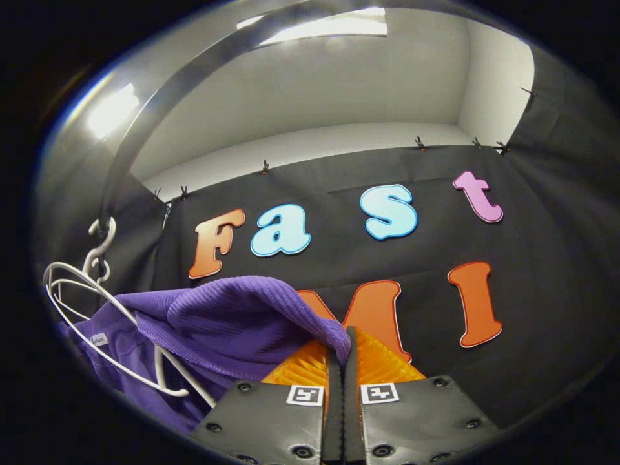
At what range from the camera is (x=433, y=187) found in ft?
2.27

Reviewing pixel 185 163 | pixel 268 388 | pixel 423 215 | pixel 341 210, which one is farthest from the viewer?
pixel 185 163

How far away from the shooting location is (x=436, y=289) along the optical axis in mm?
501

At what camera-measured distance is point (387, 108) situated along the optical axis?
65.21 inches

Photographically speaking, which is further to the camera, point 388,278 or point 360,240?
point 360,240

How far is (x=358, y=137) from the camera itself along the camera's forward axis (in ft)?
5.64

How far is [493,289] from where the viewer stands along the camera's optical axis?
43.3 cm

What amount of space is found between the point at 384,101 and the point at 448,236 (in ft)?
6.01

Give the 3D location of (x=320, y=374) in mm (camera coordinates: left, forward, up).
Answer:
(-2, 79, -78)

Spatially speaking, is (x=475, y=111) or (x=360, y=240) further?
(x=475, y=111)

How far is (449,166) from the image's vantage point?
722 mm

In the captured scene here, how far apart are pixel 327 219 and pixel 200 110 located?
77.34 inches

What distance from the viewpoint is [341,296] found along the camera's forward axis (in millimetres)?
575

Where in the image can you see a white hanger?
(79, 312)

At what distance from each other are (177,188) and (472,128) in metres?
3.31

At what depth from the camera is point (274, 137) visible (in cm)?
199.7

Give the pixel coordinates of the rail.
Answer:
(136,123)

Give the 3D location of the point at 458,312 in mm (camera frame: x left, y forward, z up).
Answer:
(-423, 447, -266)

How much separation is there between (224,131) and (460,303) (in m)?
2.48
